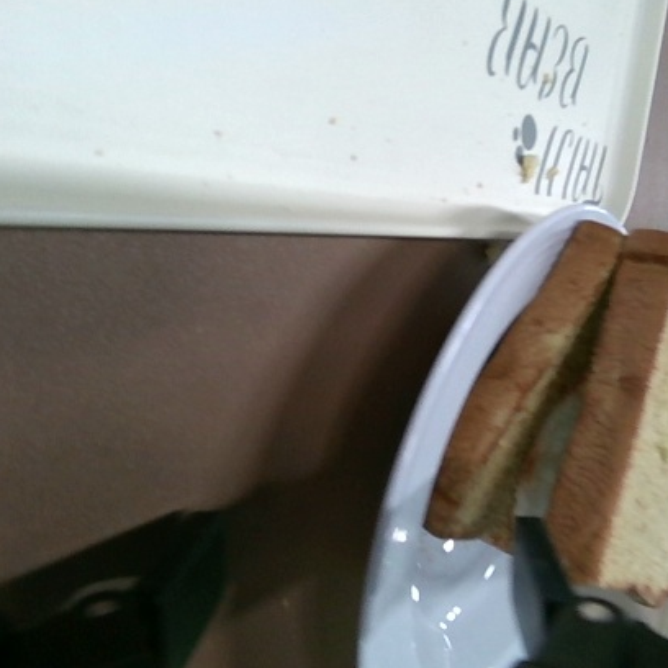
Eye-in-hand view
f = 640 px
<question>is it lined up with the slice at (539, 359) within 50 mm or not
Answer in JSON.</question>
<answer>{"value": false}</answer>
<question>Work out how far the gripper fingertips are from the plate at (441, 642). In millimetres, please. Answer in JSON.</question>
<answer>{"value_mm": 87}</answer>
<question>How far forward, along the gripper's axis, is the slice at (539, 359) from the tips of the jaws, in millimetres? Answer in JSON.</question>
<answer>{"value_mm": 43}</answer>
